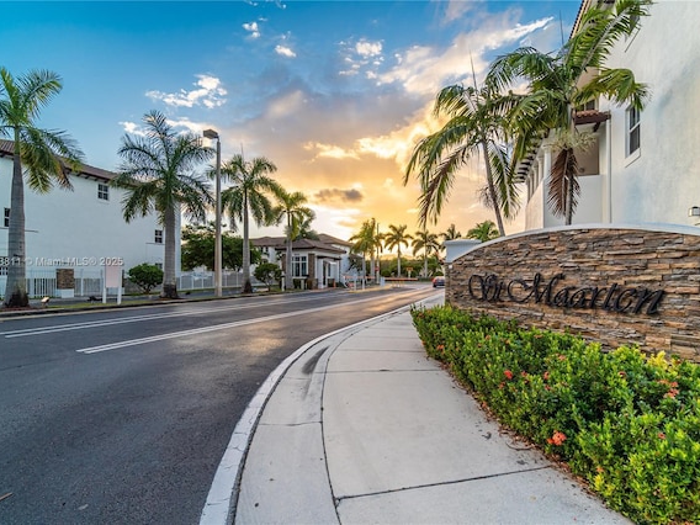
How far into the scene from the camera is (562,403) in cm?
295

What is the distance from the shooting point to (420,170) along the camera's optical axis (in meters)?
9.37

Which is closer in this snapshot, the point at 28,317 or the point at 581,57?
the point at 581,57

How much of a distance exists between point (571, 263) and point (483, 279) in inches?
72.8

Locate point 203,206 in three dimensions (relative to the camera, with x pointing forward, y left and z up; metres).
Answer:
(23.12, 9.60, 3.70)

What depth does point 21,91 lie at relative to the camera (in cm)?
1504

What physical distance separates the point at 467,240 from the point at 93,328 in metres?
11.3

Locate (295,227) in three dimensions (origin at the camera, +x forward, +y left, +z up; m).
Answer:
(33.89, 5.30, 3.42)

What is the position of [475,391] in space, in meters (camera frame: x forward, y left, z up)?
(4.60, -1.68, -1.73)

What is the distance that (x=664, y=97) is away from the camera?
24.6 ft

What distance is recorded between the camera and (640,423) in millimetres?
2342

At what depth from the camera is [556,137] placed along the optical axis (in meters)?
7.42

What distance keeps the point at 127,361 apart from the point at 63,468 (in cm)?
402

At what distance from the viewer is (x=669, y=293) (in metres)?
4.52

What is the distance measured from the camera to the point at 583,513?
235cm

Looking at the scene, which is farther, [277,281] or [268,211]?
[277,281]

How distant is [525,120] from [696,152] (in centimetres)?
314

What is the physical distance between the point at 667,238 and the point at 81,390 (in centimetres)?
866

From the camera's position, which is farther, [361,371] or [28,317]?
[28,317]

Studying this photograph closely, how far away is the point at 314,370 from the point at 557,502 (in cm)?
421

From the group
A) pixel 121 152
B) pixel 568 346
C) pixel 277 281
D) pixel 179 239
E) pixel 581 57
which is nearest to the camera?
pixel 568 346

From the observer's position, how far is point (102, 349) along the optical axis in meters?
7.91

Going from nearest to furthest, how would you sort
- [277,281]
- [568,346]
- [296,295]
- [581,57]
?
[568,346]
[581,57]
[296,295]
[277,281]
